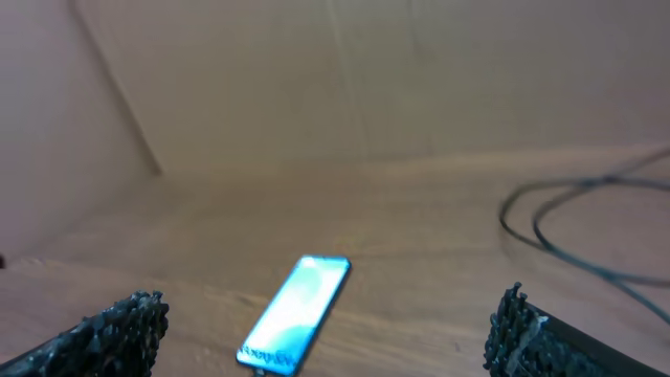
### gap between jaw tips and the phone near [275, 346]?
Estimated at 289 mm.

